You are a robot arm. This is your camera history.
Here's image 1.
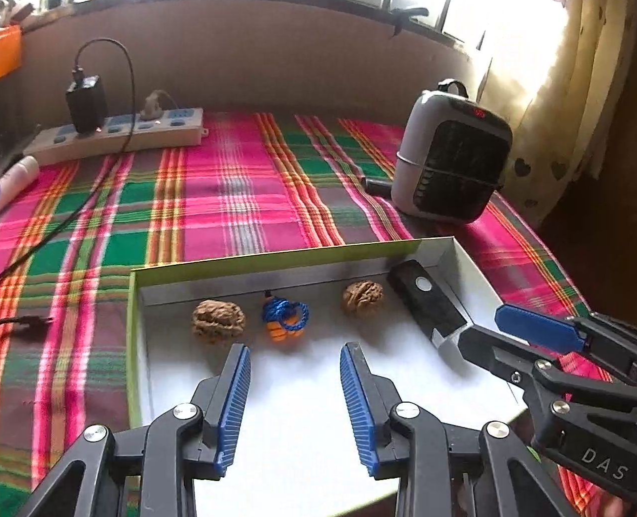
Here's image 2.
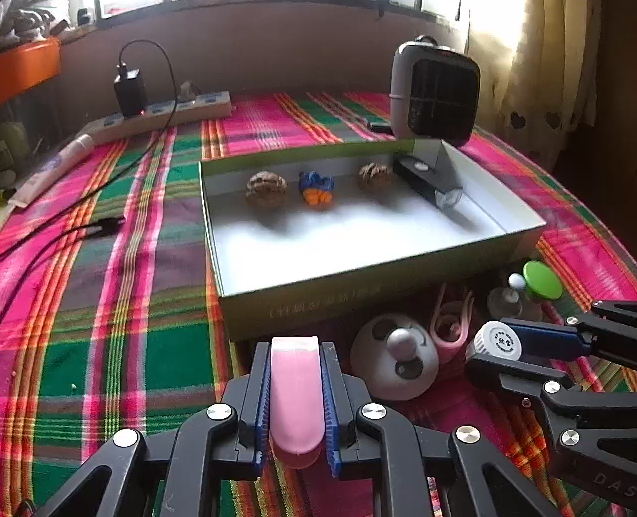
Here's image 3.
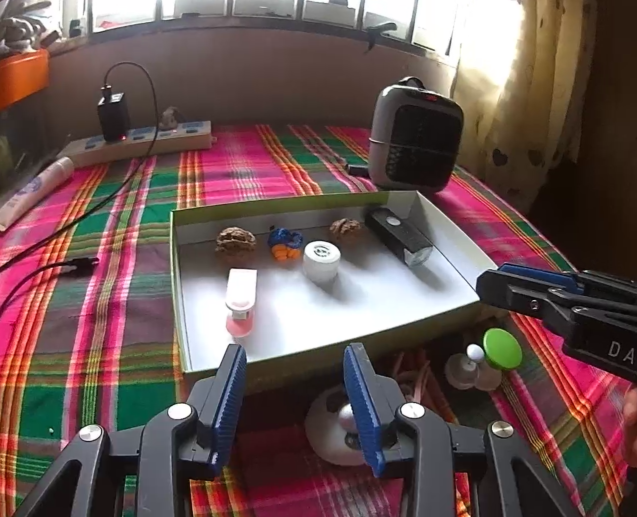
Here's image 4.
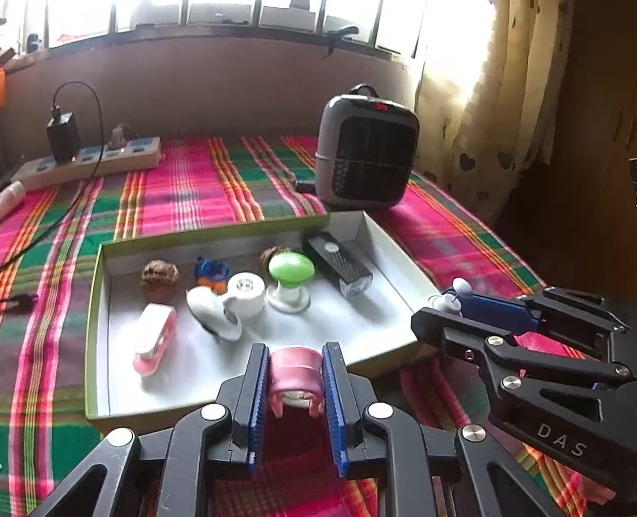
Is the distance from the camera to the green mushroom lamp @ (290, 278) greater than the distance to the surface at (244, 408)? Yes
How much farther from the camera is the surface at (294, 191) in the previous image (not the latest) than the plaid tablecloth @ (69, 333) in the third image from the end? 7.7 inches
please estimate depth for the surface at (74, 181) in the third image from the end 10.8 inches
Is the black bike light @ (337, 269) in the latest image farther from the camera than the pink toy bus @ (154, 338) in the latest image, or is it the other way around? The black bike light
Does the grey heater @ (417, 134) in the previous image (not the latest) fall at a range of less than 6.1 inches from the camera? No
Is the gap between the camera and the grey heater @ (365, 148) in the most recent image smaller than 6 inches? No
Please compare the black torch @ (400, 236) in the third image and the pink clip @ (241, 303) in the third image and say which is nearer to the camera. The pink clip
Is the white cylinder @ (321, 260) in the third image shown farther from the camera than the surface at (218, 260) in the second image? Yes
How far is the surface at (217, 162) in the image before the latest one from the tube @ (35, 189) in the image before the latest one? 9.9 inches
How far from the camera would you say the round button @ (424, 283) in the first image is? 8.3 inches
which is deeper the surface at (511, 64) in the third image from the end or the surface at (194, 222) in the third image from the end The surface at (511, 64) in the third image from the end
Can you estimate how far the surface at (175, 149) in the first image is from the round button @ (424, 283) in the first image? 12.0 inches
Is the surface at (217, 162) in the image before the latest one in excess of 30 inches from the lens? No
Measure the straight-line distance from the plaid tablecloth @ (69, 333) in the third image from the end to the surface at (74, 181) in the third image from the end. 9.4 inches
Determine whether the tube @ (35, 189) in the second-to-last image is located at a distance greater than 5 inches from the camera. Yes
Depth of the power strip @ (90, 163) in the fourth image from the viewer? 13.1 inches
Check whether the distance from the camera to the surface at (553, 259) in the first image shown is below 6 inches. No
